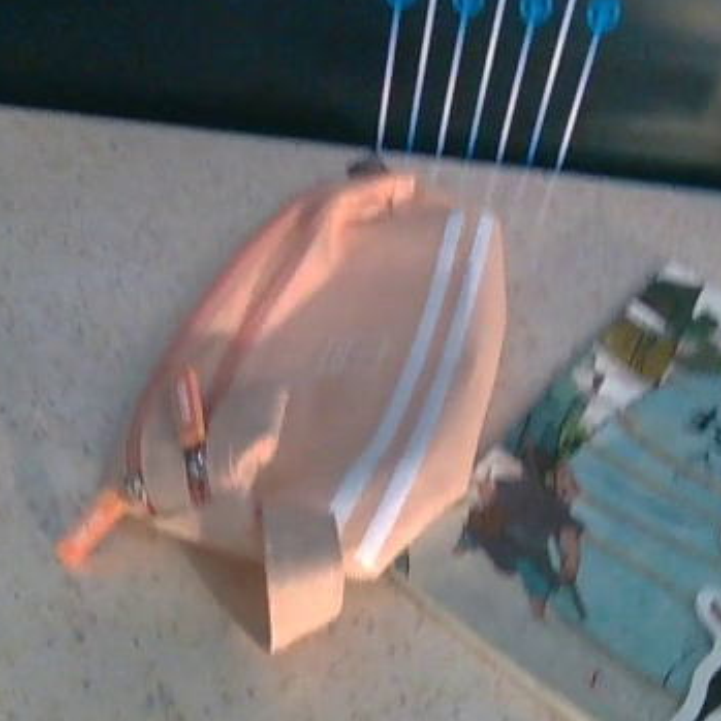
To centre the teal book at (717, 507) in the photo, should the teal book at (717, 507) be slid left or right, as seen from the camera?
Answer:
left
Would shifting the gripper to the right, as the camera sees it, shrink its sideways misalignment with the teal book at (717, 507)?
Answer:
yes
